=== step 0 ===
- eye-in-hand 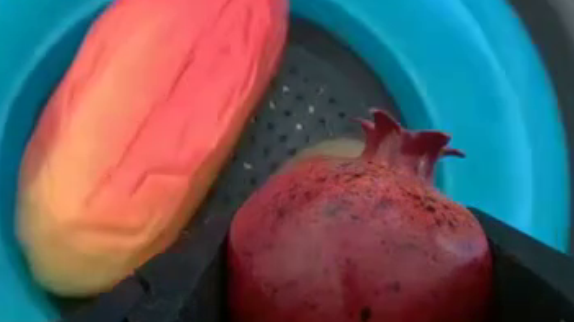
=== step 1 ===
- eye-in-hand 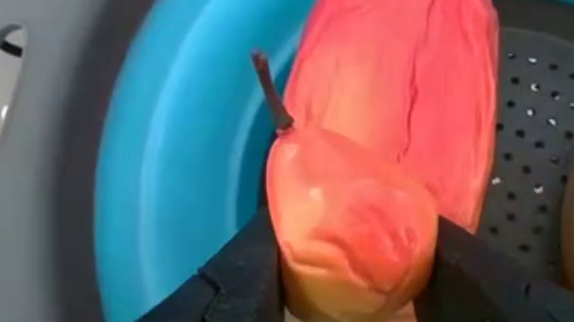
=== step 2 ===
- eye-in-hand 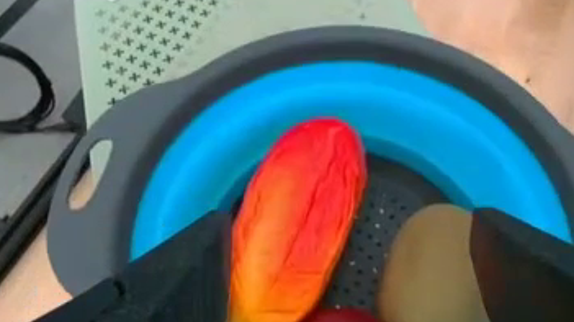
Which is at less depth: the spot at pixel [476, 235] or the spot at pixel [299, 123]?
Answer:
That would be the spot at pixel [476, 235].
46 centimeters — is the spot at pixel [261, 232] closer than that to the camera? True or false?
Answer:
true
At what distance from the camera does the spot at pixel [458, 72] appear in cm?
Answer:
24.3 centimeters or so.
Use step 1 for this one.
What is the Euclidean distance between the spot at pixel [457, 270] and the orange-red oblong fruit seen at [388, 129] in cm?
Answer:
4.5 centimeters
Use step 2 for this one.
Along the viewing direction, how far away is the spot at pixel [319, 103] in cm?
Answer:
27.2 centimeters from the camera.
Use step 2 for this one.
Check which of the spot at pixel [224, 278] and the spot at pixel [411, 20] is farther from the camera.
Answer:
The spot at pixel [411, 20] is deeper.
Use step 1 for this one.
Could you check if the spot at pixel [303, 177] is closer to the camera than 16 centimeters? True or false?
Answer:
true
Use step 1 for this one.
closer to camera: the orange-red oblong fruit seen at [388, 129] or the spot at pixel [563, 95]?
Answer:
Closer: the orange-red oblong fruit seen at [388, 129]
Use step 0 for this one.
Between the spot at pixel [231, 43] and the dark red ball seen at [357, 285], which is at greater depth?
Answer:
The spot at pixel [231, 43] is more distant.
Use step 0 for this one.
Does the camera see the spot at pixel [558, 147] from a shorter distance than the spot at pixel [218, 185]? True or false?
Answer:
true
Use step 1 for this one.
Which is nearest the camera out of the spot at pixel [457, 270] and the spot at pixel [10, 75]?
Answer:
The closer one is the spot at pixel [457, 270].
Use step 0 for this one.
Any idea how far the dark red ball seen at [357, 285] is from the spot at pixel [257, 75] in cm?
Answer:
9.1 centimeters or so.
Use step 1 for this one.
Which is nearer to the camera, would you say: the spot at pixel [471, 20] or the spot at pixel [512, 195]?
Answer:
The spot at pixel [471, 20], I think.
